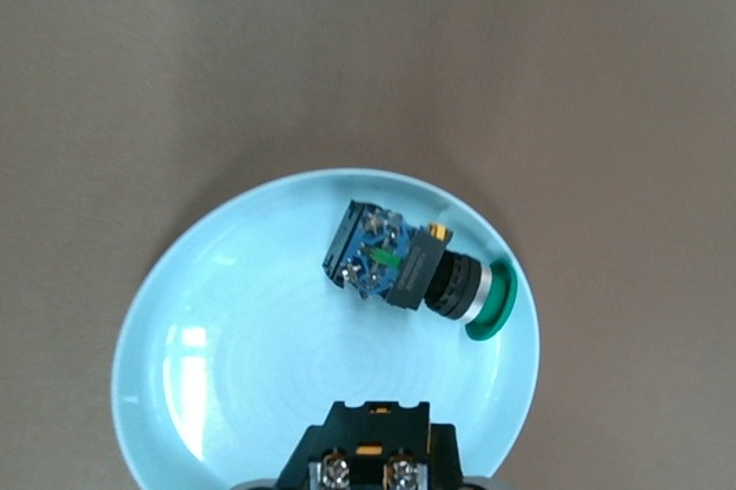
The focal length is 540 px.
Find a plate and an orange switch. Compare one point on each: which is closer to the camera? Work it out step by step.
Plate: at (243, 344), depth ≈ 23.2 cm
Orange switch: at (368, 468), depth ≈ 11.9 cm
Comparison: 11.9 < 23.2
Closer: orange switch
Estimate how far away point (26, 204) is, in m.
0.198
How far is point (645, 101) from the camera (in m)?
0.266
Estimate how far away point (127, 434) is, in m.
0.212
